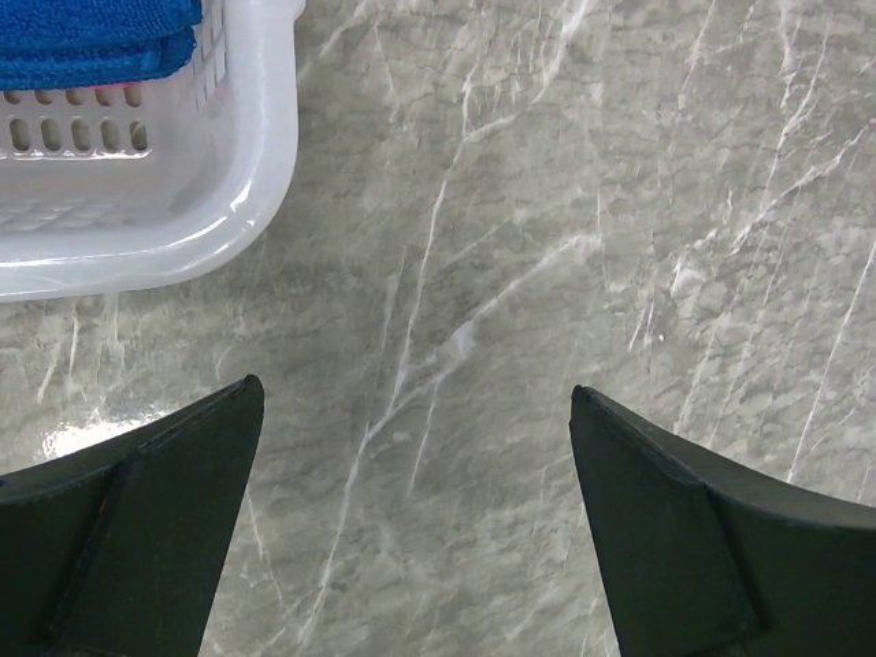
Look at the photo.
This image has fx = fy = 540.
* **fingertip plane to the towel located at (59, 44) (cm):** 6.2
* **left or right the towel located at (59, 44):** left
